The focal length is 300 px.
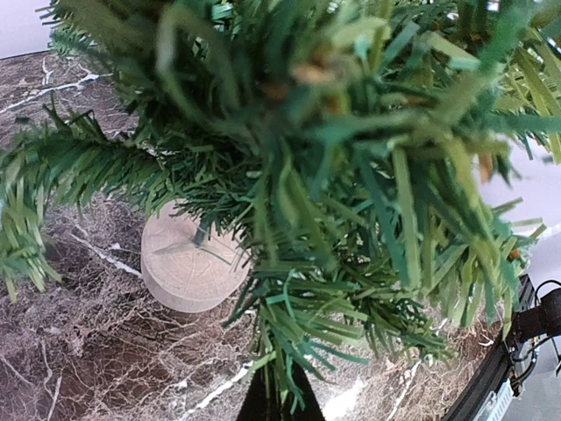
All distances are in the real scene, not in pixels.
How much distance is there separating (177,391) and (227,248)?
0.133 m

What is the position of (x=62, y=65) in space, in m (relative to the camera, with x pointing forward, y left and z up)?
(0.327, 0.306, 0.213)

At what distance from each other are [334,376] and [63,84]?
0.490 m

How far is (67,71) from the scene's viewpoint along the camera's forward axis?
326 millimetres

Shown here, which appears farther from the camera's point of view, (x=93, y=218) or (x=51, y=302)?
(x=93, y=218)

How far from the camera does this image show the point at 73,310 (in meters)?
0.211

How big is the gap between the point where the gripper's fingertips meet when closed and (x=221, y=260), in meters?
0.155

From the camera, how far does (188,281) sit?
22.2cm

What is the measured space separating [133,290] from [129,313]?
0.021m

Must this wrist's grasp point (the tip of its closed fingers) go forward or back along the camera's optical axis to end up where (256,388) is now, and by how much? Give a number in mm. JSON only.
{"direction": "back", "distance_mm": 21}

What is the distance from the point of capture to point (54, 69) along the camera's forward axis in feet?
1.042

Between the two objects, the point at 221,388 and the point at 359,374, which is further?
the point at 359,374

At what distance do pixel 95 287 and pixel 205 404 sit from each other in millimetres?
142

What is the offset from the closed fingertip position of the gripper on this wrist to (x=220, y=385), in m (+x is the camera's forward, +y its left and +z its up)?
(0.141, 0.049, -0.099)

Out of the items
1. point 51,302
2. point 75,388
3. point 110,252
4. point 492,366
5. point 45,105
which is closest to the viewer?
point 75,388

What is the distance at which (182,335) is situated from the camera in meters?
0.243

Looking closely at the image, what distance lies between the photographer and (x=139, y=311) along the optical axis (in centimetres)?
23.7

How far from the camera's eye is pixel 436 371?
32.8cm

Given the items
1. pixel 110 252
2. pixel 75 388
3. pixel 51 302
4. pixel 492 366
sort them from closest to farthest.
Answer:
pixel 75 388, pixel 51 302, pixel 110 252, pixel 492 366

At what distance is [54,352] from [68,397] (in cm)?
4.0

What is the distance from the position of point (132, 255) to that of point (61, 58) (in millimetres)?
335

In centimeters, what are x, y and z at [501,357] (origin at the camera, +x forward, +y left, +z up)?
(39.8, -42.3, -26.9)

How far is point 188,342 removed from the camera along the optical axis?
24.2 centimetres

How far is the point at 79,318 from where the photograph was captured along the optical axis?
210mm

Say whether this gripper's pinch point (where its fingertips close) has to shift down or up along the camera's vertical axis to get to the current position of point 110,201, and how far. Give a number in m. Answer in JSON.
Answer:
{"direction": "up", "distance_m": 0.065}

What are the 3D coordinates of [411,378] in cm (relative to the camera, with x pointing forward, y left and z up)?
(31.0, -17.3, -20.9)
